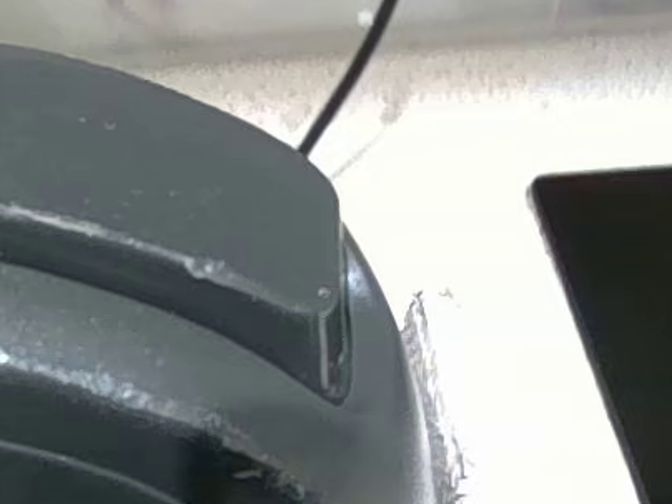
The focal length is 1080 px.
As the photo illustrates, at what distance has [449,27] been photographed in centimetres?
57.0

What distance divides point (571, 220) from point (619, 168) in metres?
0.048

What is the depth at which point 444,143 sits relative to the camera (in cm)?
59.5

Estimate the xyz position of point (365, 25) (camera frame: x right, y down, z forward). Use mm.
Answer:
(12, -110, 558)

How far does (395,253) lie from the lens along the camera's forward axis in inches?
21.29

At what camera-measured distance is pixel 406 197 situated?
0.571m

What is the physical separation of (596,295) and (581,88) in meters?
0.131

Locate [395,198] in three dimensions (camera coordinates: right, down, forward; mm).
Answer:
(28, -26, 569)

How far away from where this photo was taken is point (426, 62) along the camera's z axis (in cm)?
58.2

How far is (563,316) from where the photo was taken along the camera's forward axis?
0.517m

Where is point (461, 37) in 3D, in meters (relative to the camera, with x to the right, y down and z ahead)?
(0.060, -0.106, 0.576)

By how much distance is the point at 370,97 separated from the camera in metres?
0.585

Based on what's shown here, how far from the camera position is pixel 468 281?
1.742 feet

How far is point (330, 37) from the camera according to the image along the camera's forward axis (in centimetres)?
56.0
